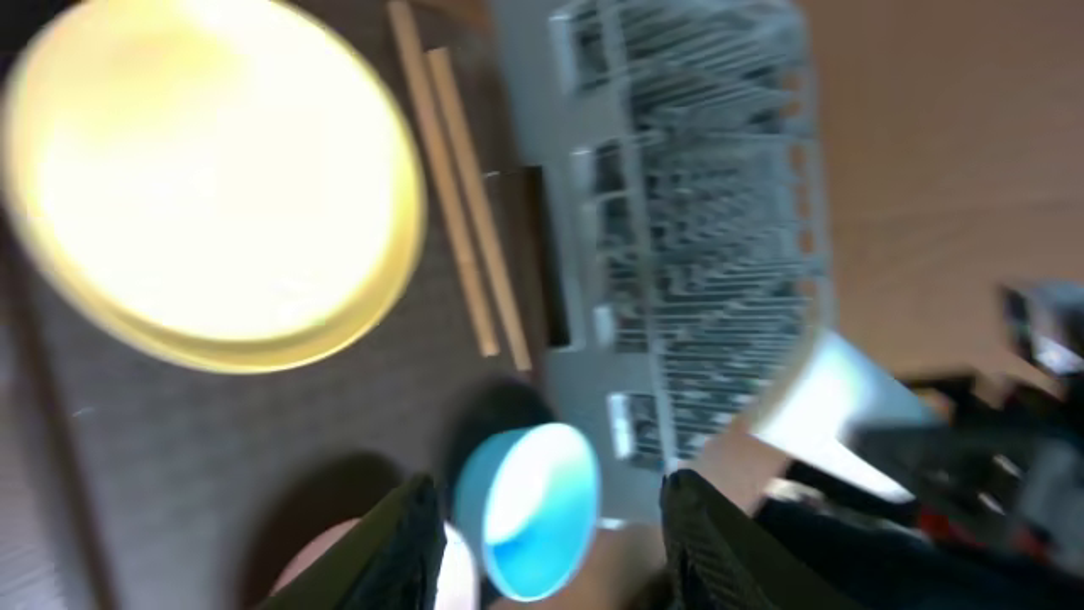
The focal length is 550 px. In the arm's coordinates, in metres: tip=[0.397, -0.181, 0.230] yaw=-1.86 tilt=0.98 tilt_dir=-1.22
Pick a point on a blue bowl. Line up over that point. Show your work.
Blue bowl: at (525, 509)
Spot straight below the gripper: (145, 396)
Error right in the picture ≈ 0.257 m
Error up in the picture ≈ -0.105 m
Picture right, in the arm's axes = (cos(yaw), sin(yaw)) = (cos(-1.86), sin(-1.86)) = (-0.285, -0.958)
Picture up, in the arm's axes = (-sin(yaw), cos(yaw)) = (0.958, -0.285)
Move = error right × picture right + error up × picture up = 0.257 × (-0.285, -0.958) + (-0.105) × (0.958, -0.285) = (-0.174, -0.216) m
New position = tip + move = (0.397, -0.181) + (-0.174, -0.216) = (0.223, -0.397) m
Length of the move = √((-0.174)² + (-0.216)²) = 0.277 m
Lined up before the move (within 0.02 m)? 0.277 ≥ 0.02, so no
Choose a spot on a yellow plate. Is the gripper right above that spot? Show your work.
Yellow plate: at (215, 195)
Spot straight below the gripper: (145, 396)
Error right in the picture ≈ 0.023 m
Error up in the picture ≈ 0.097 m
Picture right, in the arm's axes = (cos(yaw), sin(yaw)) = (cos(-1.86), sin(-1.86)) = (-0.285, -0.958)
Picture up, in the arm's axes = (-sin(yaw), cos(yaw)) = (0.958, -0.285)
Move = error right × picture right + error up × picture up = 0.023 × (-0.285, -0.958) + 0.097 × (0.958, -0.285) = (0.086, -0.050) m
New position = tip + move = (0.397, -0.181) + (0.086, -0.050) = (0.483, -0.231) m
Length of the move = √(0.086² + (-0.050)²) = 0.099 m
Lined up (within 0.02 m)? 0.099 ≥ 0.02, so no
